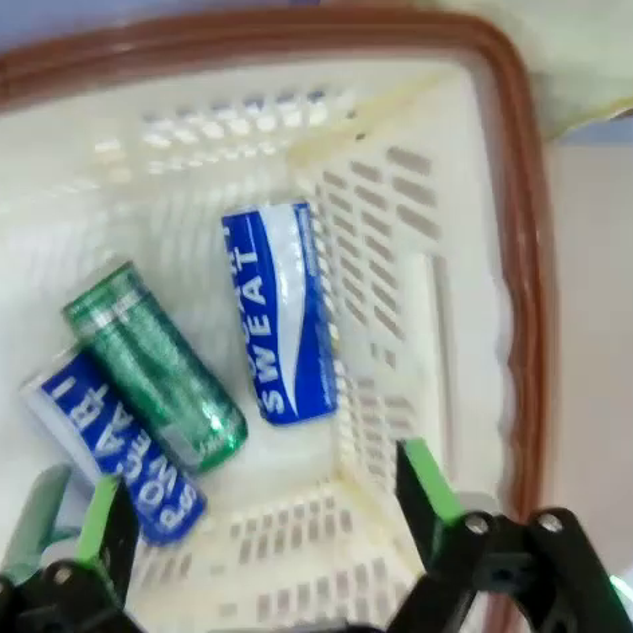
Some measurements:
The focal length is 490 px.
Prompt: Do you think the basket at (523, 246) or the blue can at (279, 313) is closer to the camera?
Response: The basket is nearer.

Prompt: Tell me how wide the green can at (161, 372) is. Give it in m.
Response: Around 0.05 meters, I'd say.

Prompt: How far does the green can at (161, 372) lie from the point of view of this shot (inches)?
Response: Maybe 11 inches.

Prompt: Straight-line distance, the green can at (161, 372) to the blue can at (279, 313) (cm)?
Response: It comes to 7 centimeters.

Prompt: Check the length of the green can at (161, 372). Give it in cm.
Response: I'd put the green can at (161, 372) at 13 centimeters.

